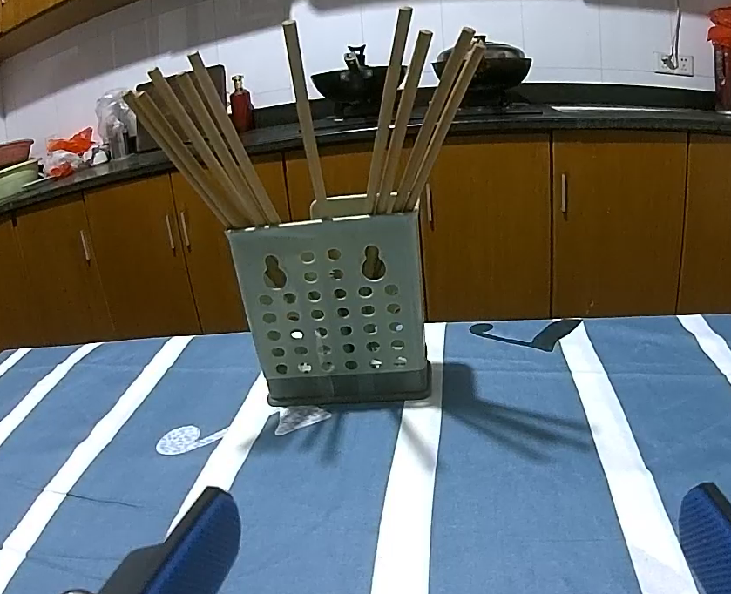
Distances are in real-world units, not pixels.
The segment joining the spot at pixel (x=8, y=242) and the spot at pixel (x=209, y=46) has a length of 3.6 feet.
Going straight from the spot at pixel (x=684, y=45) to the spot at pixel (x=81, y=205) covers 7.5 feet.
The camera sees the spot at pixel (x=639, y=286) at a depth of 4.8 feet.
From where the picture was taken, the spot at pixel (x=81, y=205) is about 5.4 feet away.
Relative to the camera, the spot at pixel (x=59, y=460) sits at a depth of 1.2 feet.
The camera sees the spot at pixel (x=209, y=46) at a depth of 6.4 feet.
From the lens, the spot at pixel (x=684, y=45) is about 5.4 feet away.
